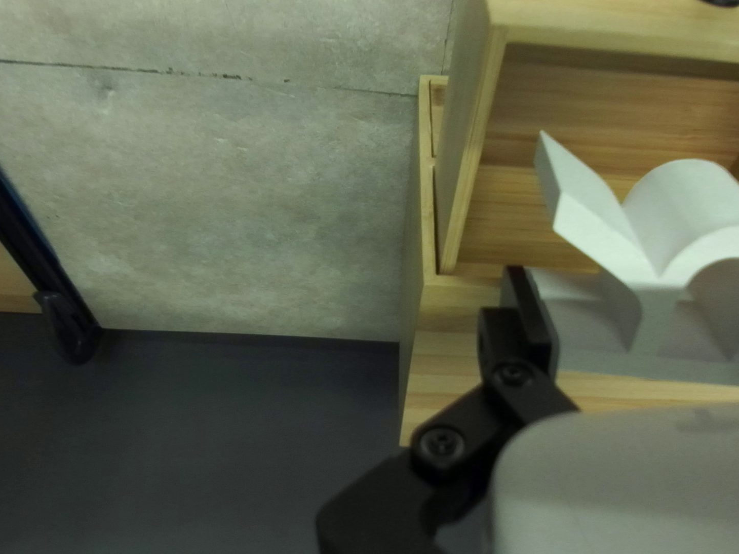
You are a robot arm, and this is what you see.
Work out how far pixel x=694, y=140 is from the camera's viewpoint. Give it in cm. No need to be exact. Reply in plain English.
From the lens, pixel x=694, y=140 is about 26 cm away.

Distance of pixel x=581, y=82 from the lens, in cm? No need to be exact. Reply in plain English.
Relative to the camera, pixel x=581, y=82 sits at a depth of 24 cm.

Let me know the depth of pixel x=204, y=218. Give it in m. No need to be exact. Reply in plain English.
In camera coordinates, pixel x=204, y=218 has a depth of 0.45 m.

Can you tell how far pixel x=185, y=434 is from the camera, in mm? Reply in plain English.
The camera is separated from pixel x=185, y=434 by 560 mm.

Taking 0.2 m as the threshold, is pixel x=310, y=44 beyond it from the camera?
yes

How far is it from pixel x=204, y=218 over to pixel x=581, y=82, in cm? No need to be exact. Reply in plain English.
Pixel x=204, y=218 and pixel x=581, y=82 sit about 31 cm from each other.

